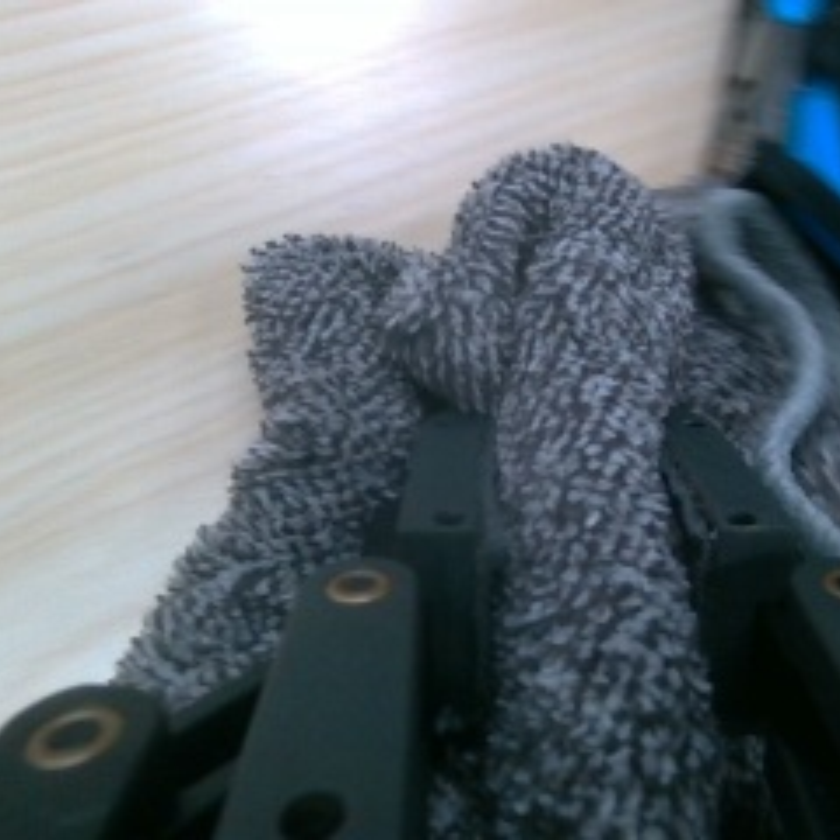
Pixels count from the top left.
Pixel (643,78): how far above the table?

0.0 cm

